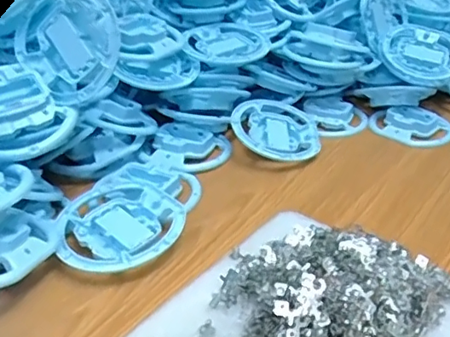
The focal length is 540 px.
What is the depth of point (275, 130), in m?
0.609
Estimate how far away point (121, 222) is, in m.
0.447
